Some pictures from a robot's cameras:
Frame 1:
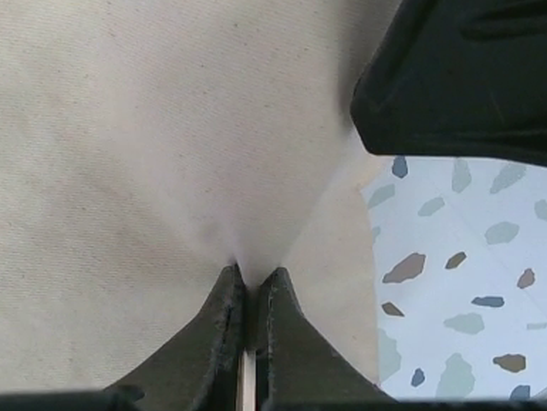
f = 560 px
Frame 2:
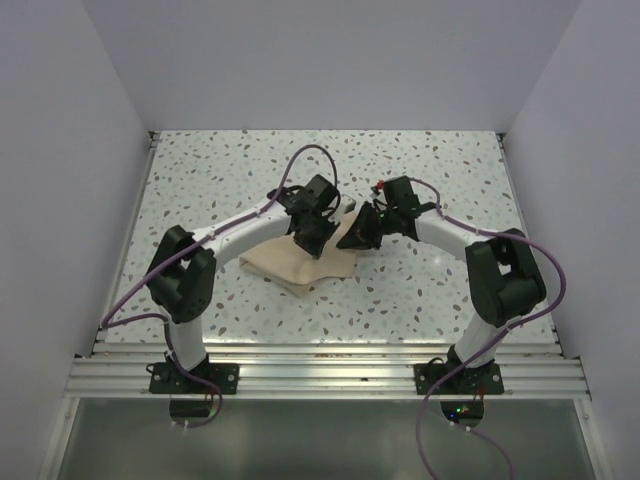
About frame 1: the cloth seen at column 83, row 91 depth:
131 millimeters
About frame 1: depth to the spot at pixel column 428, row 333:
261 millimeters
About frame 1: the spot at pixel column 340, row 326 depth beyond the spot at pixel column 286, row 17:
118 millimeters
